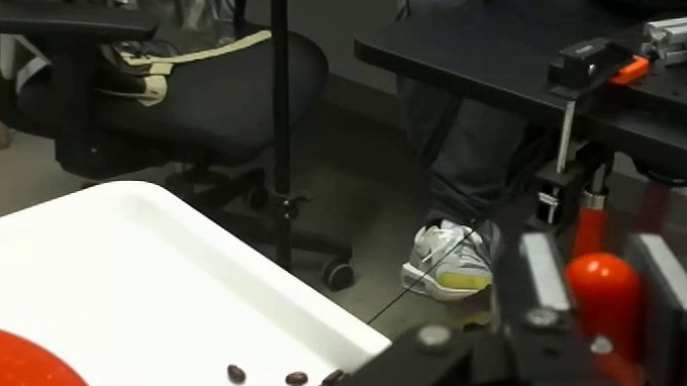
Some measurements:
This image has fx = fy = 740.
How far away from the viewer does point (268,251) sit? -> Approximately 180.0 centimetres.
Which one is more in the foreground, the black bench at (493,57) or point (416,183)? -> The black bench at (493,57).
Camera-to-point (356,363) range? -> Approximately 36.4 centimetres.
